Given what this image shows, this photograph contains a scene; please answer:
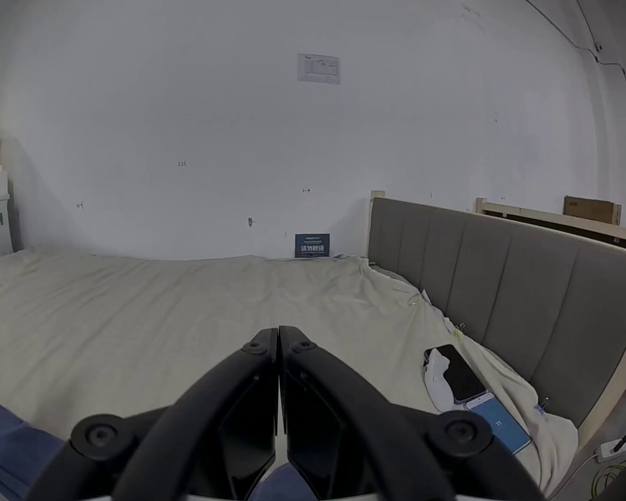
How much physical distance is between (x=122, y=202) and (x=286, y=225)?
86.3cm

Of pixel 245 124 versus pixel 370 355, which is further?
pixel 245 124

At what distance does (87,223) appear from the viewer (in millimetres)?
999

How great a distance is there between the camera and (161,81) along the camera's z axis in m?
0.90

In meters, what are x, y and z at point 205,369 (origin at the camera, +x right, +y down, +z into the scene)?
(-0.210, 0.248, 0.451)

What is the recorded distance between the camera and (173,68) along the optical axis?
89.6 cm

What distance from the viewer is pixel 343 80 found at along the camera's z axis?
1.09 m

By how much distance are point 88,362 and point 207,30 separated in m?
1.46

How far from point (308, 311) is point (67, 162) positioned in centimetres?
147.3

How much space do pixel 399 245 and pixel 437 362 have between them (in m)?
0.55

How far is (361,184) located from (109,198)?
1.32 m

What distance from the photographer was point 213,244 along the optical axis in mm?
1179

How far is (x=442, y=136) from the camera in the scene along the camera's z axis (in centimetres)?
128.1

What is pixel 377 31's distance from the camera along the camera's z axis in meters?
1.04

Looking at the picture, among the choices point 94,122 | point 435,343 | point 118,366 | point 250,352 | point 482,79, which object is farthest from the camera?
point 482,79

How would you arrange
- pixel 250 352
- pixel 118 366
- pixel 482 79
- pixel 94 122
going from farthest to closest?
pixel 482 79
pixel 94 122
pixel 118 366
pixel 250 352

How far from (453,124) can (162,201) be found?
1.70 meters

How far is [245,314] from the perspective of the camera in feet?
2.22

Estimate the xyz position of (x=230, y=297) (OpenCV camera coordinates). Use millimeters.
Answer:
(-257, 154, 766)

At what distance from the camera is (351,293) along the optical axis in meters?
0.82

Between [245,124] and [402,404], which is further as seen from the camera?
[245,124]

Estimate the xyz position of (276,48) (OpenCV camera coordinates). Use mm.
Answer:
(-158, -994, 978)
